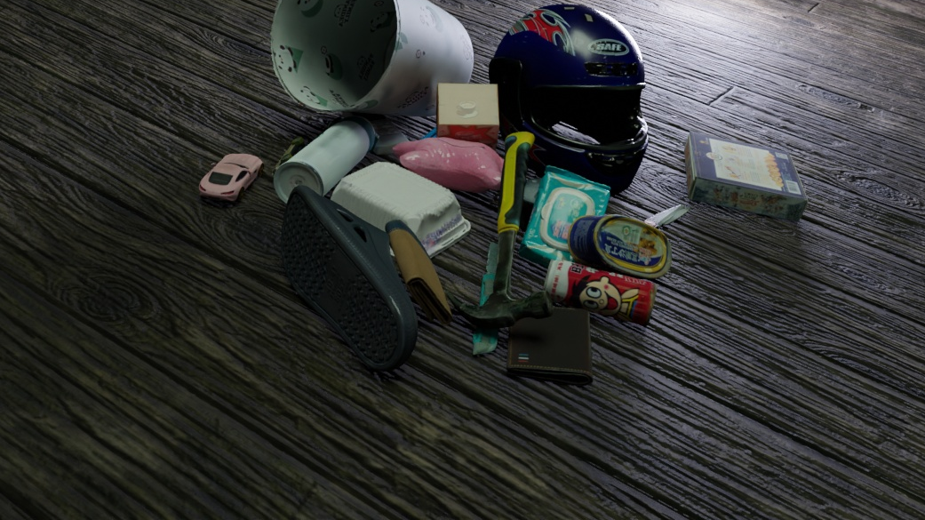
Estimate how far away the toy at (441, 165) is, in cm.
119.0
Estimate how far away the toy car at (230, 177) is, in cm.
109.9
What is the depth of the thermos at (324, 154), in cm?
114.3
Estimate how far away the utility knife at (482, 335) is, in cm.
98.6
